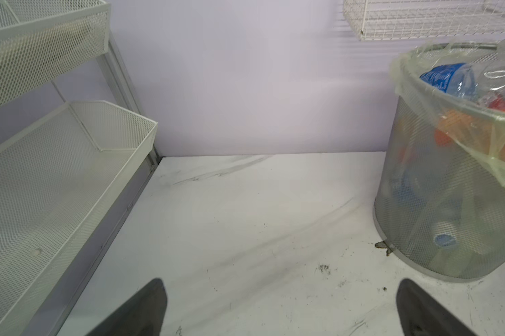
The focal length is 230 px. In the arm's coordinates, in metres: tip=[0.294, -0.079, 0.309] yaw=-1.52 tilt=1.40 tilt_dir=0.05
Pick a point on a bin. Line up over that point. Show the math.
Bin: at (457, 209)
Where the gripper would land: below the picture
Offset right in the picture ≈ 0.221 m
Offset up in the picture ≈ 0.149 m
Picture right, in the arm's axes = (cos(yaw), sin(yaw)) = (cos(-1.52), sin(-1.52)) = (0.051, -0.999)
Picture up, in the arm's axes = (-sin(yaw), cos(yaw)) = (0.999, 0.051)
Move = offset right × picture right + offset up × picture up = 0.221 × (0.051, -0.999) + 0.149 × (0.999, 0.051) = (0.160, -0.213) m
Goal = tip + move = (0.294, -0.079) + (0.160, -0.213) = (0.454, -0.292) m
Length of the move = √(0.160² + (-0.213)²) = 0.266 m
Lined up already (within 0.02 m)? 0.266 ≥ 0.02, so no
